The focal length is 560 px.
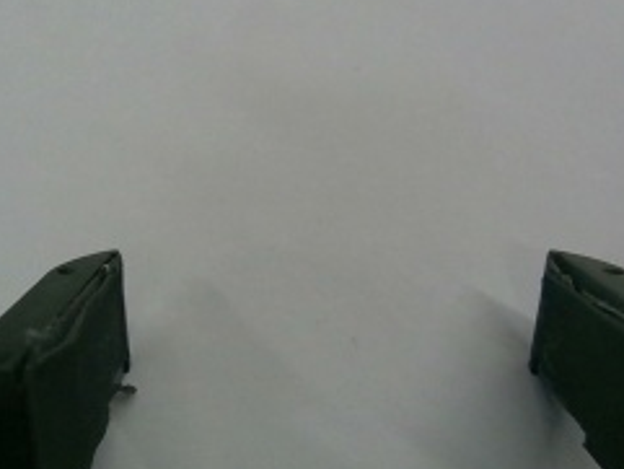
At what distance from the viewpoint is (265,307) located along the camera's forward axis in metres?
0.111

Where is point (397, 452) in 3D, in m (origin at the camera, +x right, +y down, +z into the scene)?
(0.015, 0.038, 0.098)

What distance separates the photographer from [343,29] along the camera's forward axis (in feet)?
0.500

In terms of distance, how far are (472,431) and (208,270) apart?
59mm

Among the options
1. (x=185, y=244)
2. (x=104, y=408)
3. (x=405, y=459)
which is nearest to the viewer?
(x=104, y=408)

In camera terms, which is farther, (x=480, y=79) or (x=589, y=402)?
(x=480, y=79)

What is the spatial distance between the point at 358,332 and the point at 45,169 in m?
0.080

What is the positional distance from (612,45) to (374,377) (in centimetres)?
11.2

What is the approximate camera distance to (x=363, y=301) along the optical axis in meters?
0.112

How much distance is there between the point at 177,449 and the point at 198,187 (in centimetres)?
5.6

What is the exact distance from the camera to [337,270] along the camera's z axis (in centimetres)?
11.6

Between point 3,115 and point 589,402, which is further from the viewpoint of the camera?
point 3,115

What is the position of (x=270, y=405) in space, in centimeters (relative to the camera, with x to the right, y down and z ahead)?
(-0.8, 3.1, 10.1)

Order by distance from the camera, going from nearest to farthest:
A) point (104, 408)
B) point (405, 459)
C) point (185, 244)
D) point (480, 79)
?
point (104, 408)
point (405, 459)
point (185, 244)
point (480, 79)

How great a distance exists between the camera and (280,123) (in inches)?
5.32

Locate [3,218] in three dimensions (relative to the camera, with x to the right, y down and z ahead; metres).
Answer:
(-0.067, -0.003, 0.119)

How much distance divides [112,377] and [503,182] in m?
0.092

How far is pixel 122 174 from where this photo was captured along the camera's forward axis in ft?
0.414

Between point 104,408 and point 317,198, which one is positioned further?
point 317,198

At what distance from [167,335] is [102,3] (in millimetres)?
102

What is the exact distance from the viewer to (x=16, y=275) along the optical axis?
0.113 m

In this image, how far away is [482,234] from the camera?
121 millimetres

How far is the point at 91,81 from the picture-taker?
5.54 inches
